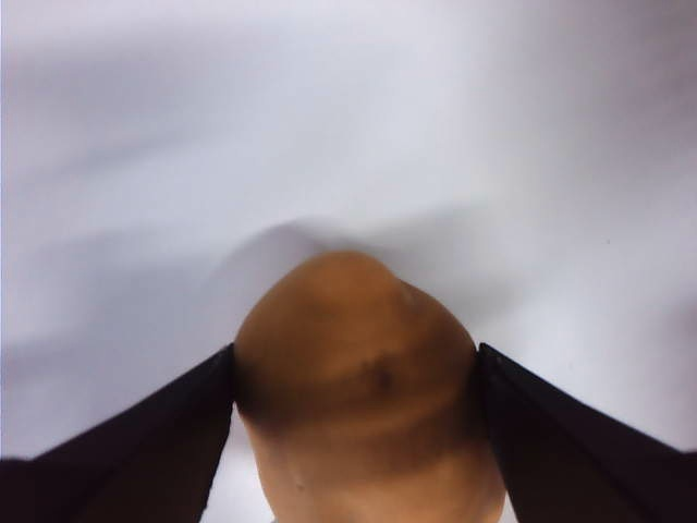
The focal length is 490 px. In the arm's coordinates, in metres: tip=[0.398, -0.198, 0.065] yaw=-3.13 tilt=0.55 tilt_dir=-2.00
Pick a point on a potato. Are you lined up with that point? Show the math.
Potato: at (365, 382)
Going straight down, the gripper lands at: (356, 362)
Error right in the picture ≈ -0.004 m
Error up in the picture ≈ -0.003 m
Picture right, in the arm's axes = (cos(yaw), sin(yaw)) = (cos(-3.13), sin(-3.13)) = (-1.000, -0.012)
Picture up, in the arm's axes = (-sin(yaw), cos(yaw)) = (0.012, -1.000)
Move = error right × picture right + error up × picture up = -0.004 × (-1.000, -0.012) + (-0.003) × (0.012, -1.000) = (0.004, 0.003) m
Target = tip + move = (0.398, -0.198) + (0.004, 0.003) = (0.402, -0.195) m
Distance to move = √(0.004² + 0.003²) = 0.005 m
Lined up (within 0.02 m)? 0.005 < 0.02, so yes
